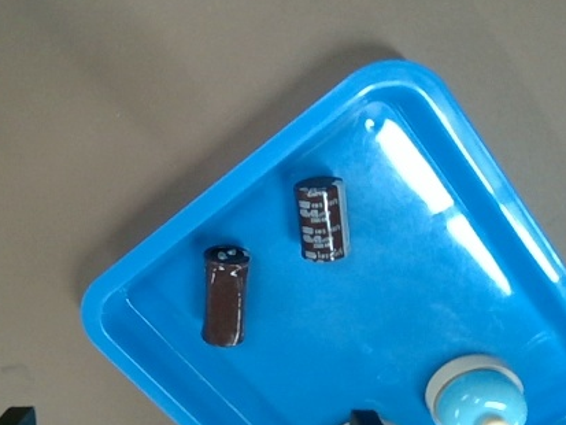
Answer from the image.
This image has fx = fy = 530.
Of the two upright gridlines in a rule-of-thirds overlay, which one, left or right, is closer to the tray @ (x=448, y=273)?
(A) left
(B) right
(B)
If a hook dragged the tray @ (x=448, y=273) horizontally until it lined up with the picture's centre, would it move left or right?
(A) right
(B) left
(B)
